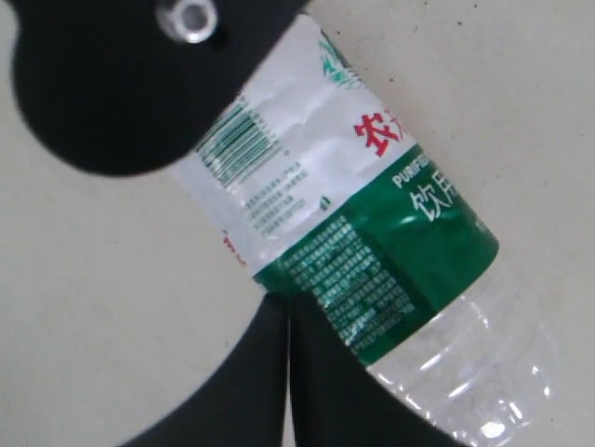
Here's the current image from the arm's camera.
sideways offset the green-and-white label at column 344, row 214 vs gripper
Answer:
From here, 1.3cm right.
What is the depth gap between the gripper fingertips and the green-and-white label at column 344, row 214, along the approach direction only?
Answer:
About 0.9cm.
